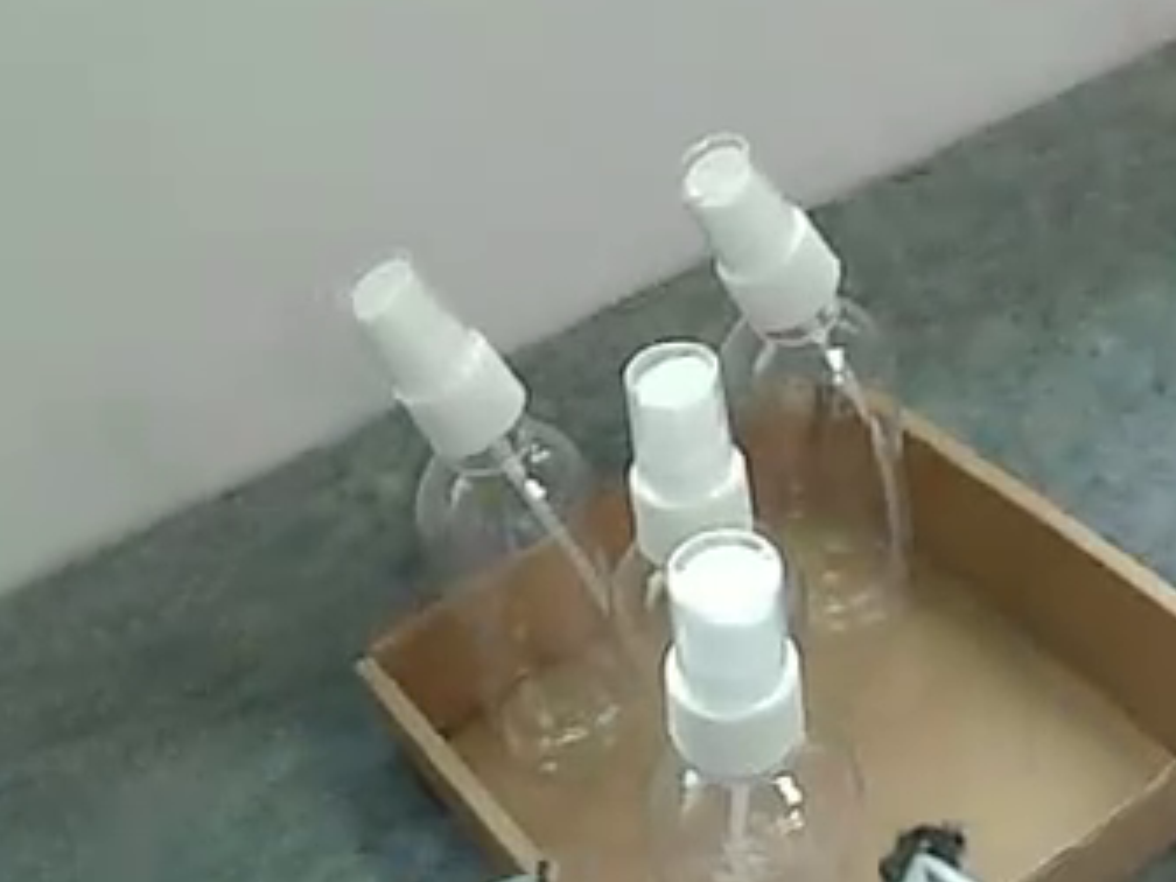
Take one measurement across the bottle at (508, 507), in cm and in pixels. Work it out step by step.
Actual size ≈ 4.1 cm
Edges: (422, 533), (593, 482)
Size in pixels = √((593 - 422)² + (533 - 482)²) = 178 px
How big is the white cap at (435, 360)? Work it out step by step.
Actual size ≈ 4.3 cm
Edges: (368, 270), (496, 441)
Size in pixels = √((496 - 368)² + (441 - 270)²) = 214 px
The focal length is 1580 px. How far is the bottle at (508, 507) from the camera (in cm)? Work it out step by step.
Depth = focal length × actual size / size in pixels = 1580 × 4.1 / 178 = 36.4 cm
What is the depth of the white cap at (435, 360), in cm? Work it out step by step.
Depth = focal length × actual size / size in pixels = 1580 × 4.3 / 214 = 31.7 cm
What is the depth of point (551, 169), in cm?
49.9
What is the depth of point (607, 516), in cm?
41.6
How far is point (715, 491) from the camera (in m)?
0.298
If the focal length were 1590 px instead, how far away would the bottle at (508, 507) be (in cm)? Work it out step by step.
Depth = focal length × actual size / size in pixels = 1590 × 4.1 / 178 = 36.6 cm
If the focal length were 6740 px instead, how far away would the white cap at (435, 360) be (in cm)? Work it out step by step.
Depth = focal length × actual size / size in pixels = 6740 × 4.3 / 214 = 135.4 cm
